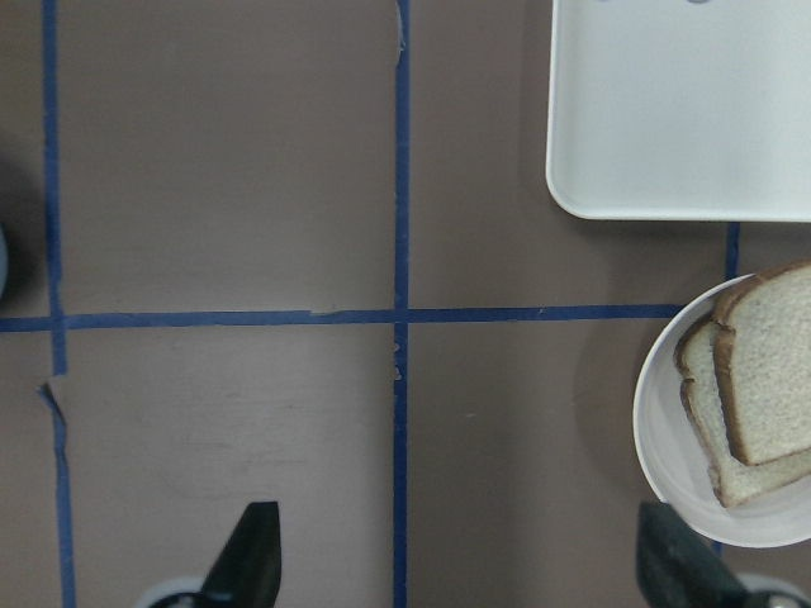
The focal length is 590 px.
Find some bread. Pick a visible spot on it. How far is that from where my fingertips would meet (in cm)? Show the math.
Where the fingertips would meet: at (454, 516), depth ~ 16.0 cm
Bread: at (762, 354), depth ~ 39.9 cm
Forward = object depth - fingertip depth = 39.9 - 16.0 = 23.9 cm
Right of the fingertips ~ 22.8 cm
Down from the fingertips ~ -2.4 cm
Straight-line distance = sqrt(forward**2 + right**2 + down**2) = sqrt(23.9**2 + 22.8**2 + (-2.4)**2) = 33.1 cm
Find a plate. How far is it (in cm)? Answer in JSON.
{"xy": [776, 519], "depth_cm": 43.5}
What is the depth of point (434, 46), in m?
0.41
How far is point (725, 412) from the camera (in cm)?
41.1
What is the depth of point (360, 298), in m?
0.42
